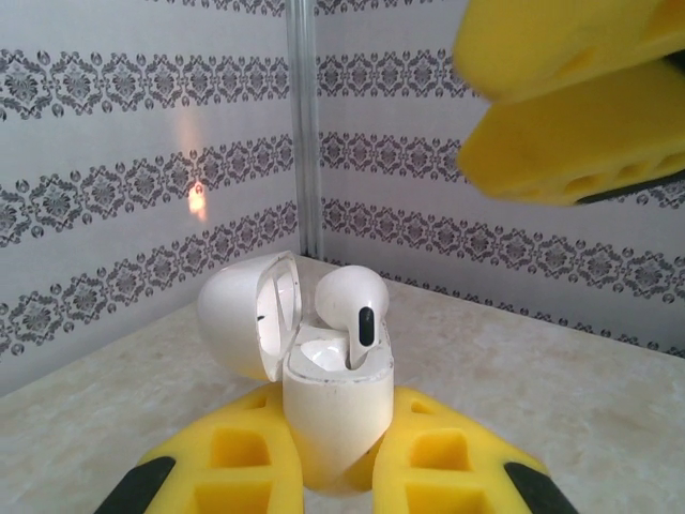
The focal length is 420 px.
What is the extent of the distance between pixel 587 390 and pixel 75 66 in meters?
0.712

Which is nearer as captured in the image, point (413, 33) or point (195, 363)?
point (195, 363)

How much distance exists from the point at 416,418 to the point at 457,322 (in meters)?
0.569

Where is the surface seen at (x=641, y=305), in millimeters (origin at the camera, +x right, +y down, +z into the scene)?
(440, 65, 598)

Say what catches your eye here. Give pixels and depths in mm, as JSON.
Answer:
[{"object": "charging case", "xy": [334, 413], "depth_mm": 67}, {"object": "tabletop", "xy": [558, 364], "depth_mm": 520}]

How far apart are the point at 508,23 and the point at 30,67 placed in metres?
0.572

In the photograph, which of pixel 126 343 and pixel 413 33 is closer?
pixel 126 343

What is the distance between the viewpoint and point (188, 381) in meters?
0.509

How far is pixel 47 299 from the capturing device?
1.723 ft

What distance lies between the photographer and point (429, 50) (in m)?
0.652

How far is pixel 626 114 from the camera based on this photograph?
9.6cm

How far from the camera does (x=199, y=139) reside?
66.2 centimetres

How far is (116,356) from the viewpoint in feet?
1.835

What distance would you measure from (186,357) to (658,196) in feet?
2.149

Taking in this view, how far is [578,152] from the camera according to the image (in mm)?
99

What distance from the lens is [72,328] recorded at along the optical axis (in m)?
0.556

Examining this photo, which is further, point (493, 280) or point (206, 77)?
point (493, 280)

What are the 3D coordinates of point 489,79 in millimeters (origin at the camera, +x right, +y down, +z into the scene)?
(26, -30, 70)
